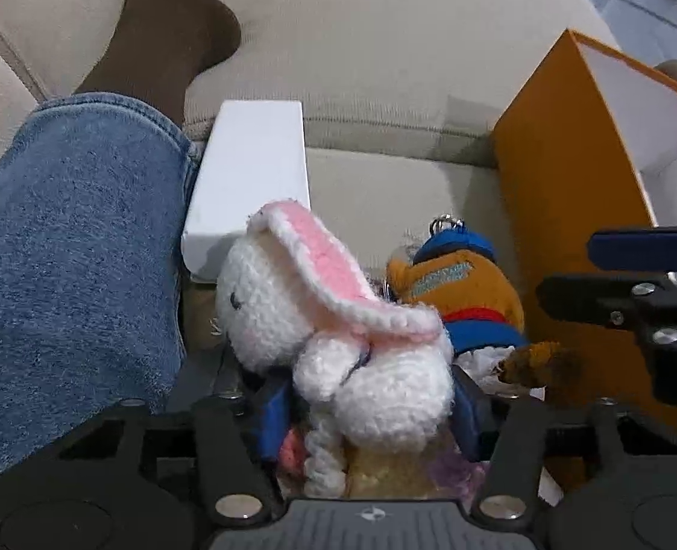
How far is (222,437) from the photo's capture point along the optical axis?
82mm

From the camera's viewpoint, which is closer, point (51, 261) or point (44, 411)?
point (44, 411)

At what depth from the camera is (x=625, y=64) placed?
0.857 feet

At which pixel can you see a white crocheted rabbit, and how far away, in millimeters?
(346, 325), 121 millimeters

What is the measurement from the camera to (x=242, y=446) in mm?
79

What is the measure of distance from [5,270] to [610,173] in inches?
11.42

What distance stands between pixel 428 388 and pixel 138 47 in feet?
1.005

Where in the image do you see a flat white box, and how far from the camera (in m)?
(255, 174), 0.217 m

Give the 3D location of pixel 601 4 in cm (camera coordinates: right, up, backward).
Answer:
(115.3, 122.7, -151.3)

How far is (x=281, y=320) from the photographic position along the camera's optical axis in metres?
0.126

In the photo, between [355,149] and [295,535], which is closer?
[295,535]

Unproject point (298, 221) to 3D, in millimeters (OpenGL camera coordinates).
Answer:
(-12, 16, -136)

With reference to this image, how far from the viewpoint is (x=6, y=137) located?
0.651 feet

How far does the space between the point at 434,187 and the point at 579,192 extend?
111 millimetres

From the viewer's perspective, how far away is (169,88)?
0.271m

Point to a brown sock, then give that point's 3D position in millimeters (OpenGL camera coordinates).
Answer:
(171, 23), at (-136, 195, -300)

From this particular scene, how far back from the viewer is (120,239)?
0.547 ft

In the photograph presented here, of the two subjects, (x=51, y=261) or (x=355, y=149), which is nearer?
(x=51, y=261)

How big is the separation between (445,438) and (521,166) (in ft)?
0.838

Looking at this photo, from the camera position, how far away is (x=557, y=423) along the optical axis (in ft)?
0.284
